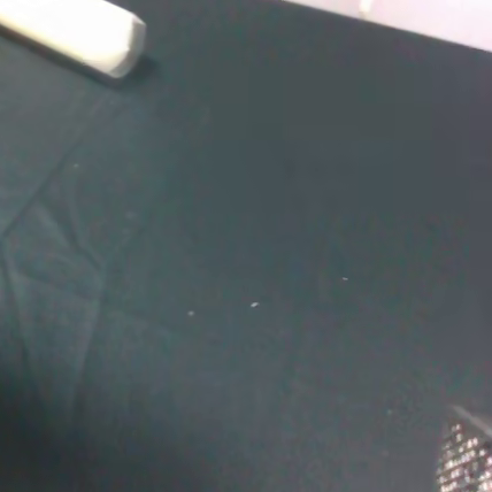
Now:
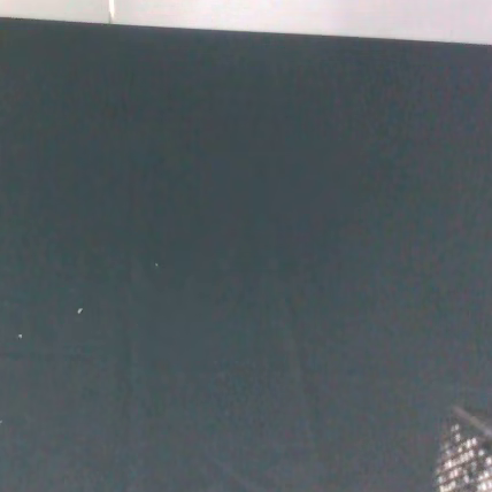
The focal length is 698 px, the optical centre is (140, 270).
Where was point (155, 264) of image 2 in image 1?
[344, 279]
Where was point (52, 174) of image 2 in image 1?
[260, 160]
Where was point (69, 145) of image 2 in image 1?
[284, 134]
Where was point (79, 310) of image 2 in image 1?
[252, 305]
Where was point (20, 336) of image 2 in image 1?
[188, 314]
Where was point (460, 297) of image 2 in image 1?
out of view
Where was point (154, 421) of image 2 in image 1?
[304, 438]
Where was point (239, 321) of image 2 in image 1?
[422, 362]
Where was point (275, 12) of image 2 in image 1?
out of view
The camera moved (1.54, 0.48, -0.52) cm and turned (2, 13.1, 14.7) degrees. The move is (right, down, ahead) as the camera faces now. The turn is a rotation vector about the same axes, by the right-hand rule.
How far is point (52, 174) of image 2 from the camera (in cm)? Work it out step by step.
In image 1: (260, 160)
Lens distortion: small
Without the rotation = (260, 160) rotated by (-2, -13.1, -14.7) degrees = (72, 179)
Parallax in x = 72 − 52 = 20 px
Pixels from centre = 72 − 140 = -68 px
Depth = (focal length × move right − pixels from centre × move ahead) / parallax = (698 × 1.54 − (-68) × (-0.52)) / 20 = (1074.92 − 35.36) / 20 = 1039.56 / 20 = 52.0 cm
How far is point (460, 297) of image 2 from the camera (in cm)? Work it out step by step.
In image 1: out of view, so can't triangulate
Depth by eye ≈ 45.4 cm
